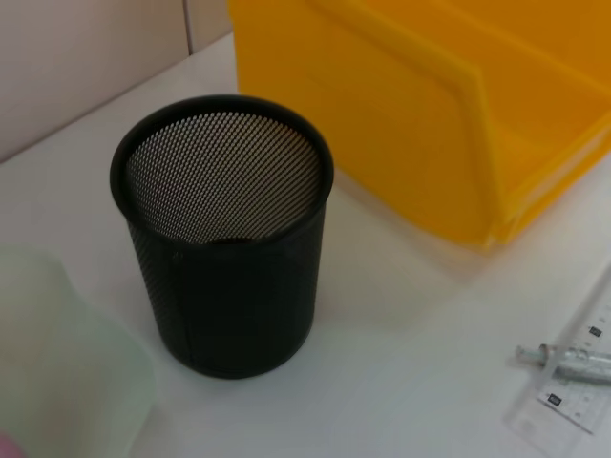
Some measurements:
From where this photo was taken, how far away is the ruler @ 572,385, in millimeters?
It's 275mm away.
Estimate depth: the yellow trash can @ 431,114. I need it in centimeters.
Roughly 26.5cm from the viewpoint.
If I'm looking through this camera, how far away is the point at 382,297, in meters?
Close to 0.304m.
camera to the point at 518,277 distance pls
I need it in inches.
Looks like 12.4in.
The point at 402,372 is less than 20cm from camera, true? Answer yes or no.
no
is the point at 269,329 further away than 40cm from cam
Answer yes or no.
no
